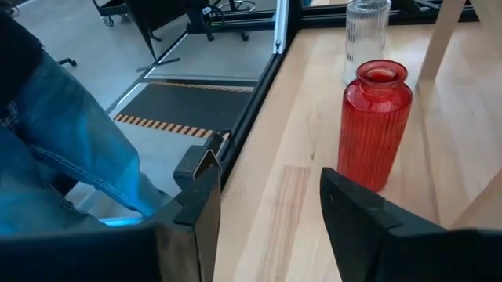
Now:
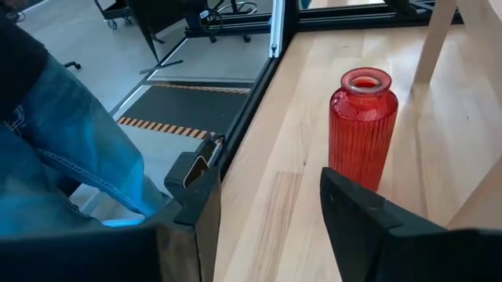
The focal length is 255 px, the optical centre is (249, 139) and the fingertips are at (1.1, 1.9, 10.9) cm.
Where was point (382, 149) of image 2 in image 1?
[395, 141]
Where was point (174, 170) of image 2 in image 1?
[183, 163]
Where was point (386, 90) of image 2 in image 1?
[400, 82]
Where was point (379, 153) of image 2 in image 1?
[391, 146]
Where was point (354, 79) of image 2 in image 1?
[370, 71]
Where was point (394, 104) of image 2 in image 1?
[409, 96]
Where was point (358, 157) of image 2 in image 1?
[370, 149]
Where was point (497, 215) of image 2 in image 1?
out of view
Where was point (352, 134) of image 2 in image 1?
[366, 126]
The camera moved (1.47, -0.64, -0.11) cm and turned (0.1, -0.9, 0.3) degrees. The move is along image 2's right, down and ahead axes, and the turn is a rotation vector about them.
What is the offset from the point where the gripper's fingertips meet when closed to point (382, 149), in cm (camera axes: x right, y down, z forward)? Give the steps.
Match in image 1: (395, 141)
Lens distortion: small, but there's too little parallax to triangulate reliably
Depth ≈ 21.3 cm
Right of the camera = (x - centre x) * depth / focal length = (382 - 249) * 21.3 / 255 = 11.1 cm
Down from the camera = (y - centre y) * depth / focal length = (149 - 139) * 21.3 / 255 = 0.8 cm
Offset = (right, down, depth) - fingertips = (11.1, 0.8, 21.3) - (1.1, 1.9, 10.9) = (10.0, -1.1, 10.4) cm
Between the fingers? no
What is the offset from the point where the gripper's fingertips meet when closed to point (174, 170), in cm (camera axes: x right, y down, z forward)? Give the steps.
Match in image 1: (183, 163)
Lens distortion: small
Without the rotation = (183, 163) rotated by (-0.1, 0.9, -0.3) degrees = (187, 164)
Parallax in x = 187 - 174 = 13 px
Pixels from centre = 187 - 249 = -62 px
Depth = (focal length * move right - pixels from centre * move ahead) / parallax = (255 * 1.47 - (-62) * (-0.11)) / 13 = (374.85 - 6.82) / 13 = 368.03 / 13 = 28.3 cm
Right of the camera = (x - centre x) * depth / focal length = (174 - 249) * 28.3 / 255 = -8.3 cm
Down from the camera = (y - centre y) * depth / focal length = (170 - 139) * 28.3 / 255 = 3.4 cm
Offset = (right, down, depth) - fingertips = (-8.3, 3.4, 28.3) - (1.1, 1.9, 10.9) = (-9.4, 1.5, 17.4) cm
Between the fingers? no
